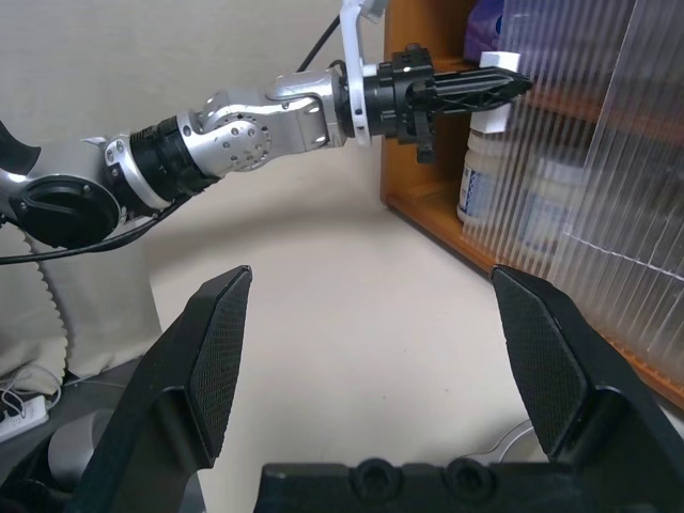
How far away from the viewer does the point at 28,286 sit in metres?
0.90 m
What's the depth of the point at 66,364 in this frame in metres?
1.00 m
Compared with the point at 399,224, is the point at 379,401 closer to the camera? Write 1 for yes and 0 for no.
1
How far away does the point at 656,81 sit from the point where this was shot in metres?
0.20 m
